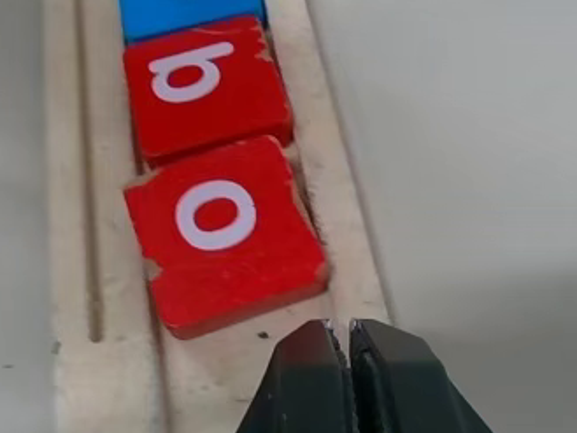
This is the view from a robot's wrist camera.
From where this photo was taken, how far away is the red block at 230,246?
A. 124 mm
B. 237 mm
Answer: A
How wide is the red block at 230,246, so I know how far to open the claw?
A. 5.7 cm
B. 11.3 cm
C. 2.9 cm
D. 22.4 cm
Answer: C
